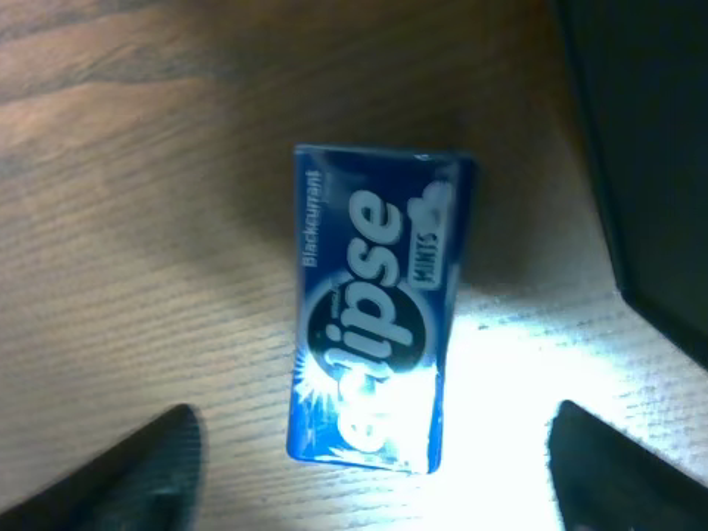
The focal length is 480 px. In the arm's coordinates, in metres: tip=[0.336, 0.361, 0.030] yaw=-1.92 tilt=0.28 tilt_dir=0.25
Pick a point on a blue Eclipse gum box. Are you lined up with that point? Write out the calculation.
Blue Eclipse gum box: at (384, 198)
Spot straight below the gripper: (382, 402)
Offset right in the picture ≈ 0.000 m
Offset up in the picture ≈ 0.047 m
Picture right, in the arm's axes = (cos(yaw), sin(yaw)) = (cos(-1.92), sin(-1.92)) = (-0.342, -0.940)
Picture up, in the arm's axes = (-sin(yaw), cos(yaw)) = (0.940, -0.342)
Move = offset right * picture right + offset up * picture up = 0.000 * (-0.342, -0.940) + 0.047 * (0.940, -0.342) = (0.044, -0.016) m
Goal = tip + move = (0.336, 0.361) + (0.044, -0.016) = (0.380, 0.345) m
Distance to move = sqrt(0.044^2 + (-0.016)^2) = 0.047 m
Lined up (within 0.02 m)? 0.047 >= 0.02, so no
